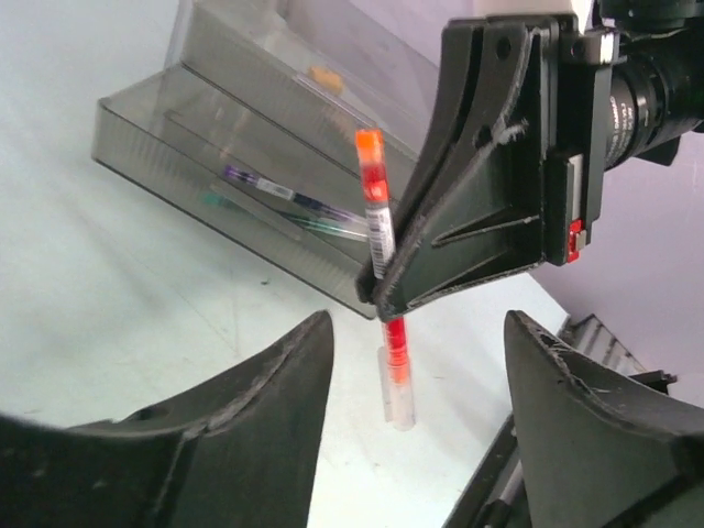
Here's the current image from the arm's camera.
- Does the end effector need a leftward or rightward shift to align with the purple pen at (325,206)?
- left
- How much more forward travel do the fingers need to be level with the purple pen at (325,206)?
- 23.1 centimeters
